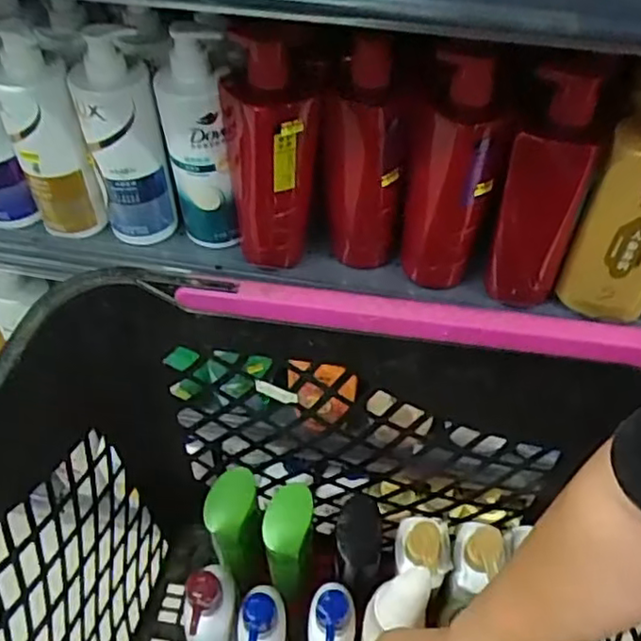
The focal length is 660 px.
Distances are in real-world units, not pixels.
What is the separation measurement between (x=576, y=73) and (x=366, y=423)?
0.355 meters

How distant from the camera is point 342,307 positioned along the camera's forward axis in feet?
1.772

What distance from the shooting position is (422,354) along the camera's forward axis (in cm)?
55.9

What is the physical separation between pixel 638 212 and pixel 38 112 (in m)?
0.539

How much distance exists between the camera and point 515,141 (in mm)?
546

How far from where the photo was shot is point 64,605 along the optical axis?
0.600 meters

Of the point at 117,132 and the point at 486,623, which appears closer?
the point at 486,623

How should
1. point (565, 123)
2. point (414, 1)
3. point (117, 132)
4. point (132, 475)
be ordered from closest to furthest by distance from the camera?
point (414, 1) → point (565, 123) → point (117, 132) → point (132, 475)

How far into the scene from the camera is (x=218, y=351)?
59.9 centimetres

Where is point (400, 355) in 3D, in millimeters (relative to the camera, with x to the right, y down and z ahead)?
(68, 30, 565)

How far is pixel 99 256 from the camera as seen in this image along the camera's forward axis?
718mm

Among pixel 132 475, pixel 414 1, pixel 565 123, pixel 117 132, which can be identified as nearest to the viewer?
pixel 414 1

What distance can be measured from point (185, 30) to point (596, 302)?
0.452 meters

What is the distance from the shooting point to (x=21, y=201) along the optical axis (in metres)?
0.712

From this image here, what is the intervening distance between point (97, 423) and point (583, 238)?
52.6 centimetres

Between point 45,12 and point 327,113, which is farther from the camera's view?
point 45,12

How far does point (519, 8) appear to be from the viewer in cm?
43.2

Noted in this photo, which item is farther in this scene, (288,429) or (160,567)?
(160,567)

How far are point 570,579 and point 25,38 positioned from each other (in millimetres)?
593

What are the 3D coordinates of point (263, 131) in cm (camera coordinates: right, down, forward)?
(-4.9, -16.2, 56.7)

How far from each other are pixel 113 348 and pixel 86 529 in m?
0.185

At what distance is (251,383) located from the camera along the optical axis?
626 millimetres

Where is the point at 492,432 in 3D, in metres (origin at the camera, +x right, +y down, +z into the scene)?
(0.162, 0.105, 0.620)
